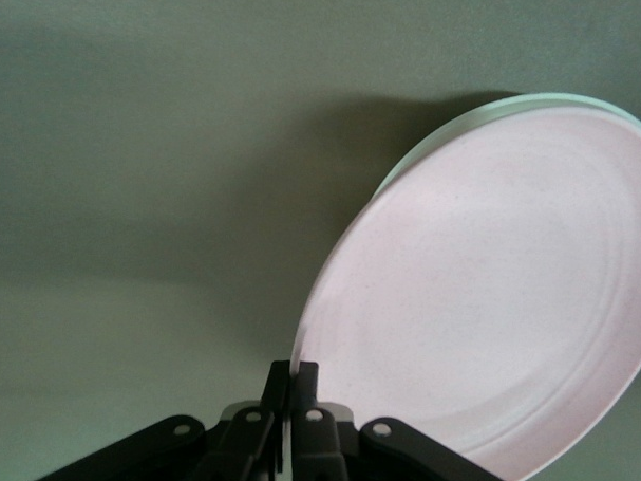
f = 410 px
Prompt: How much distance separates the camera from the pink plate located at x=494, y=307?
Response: about 189mm

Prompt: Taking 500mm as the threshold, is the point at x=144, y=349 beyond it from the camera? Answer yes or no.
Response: no

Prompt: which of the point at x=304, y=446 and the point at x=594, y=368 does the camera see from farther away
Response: the point at x=594, y=368

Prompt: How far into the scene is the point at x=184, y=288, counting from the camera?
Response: about 261mm

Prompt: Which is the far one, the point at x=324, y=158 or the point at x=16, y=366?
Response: the point at x=16, y=366

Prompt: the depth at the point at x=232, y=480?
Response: about 84mm

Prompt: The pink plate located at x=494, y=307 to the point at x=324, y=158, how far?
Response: about 120mm

